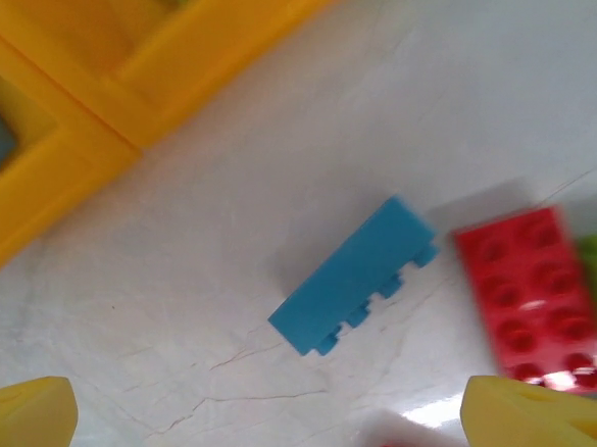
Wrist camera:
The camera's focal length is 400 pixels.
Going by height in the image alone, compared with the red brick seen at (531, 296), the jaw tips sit lower.
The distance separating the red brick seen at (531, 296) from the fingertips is 10 centimeters.
